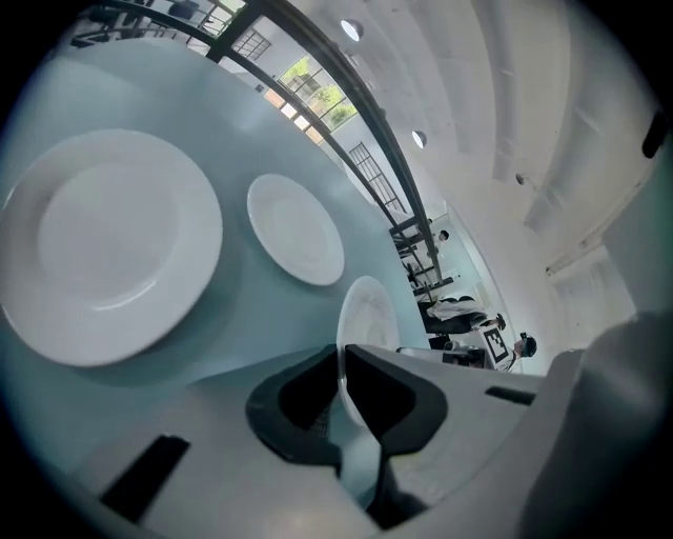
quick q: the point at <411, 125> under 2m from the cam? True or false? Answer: false
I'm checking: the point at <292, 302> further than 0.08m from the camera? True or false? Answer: true
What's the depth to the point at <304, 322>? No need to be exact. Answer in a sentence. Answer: I'd estimate 0.15m.
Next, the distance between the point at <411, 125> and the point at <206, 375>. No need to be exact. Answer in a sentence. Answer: I'd say 7.33m.
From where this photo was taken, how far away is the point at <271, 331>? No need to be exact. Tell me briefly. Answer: Depth: 0.11m.
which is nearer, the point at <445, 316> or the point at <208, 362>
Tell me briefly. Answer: The point at <208, 362>.
